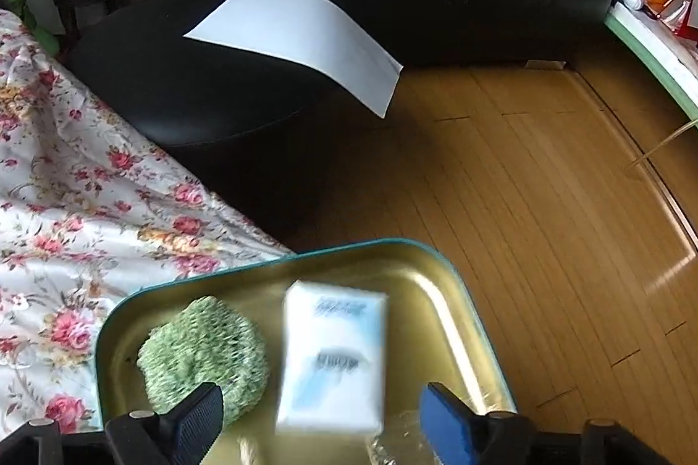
[request] Does hugging the left side of the frame give more or less clearance from the green ball than hugging the right side?
[reply] Less.
[request] Ignoring the half of the frame that the green ball is in, which half remains to look at, left or right?
[reply] Right.
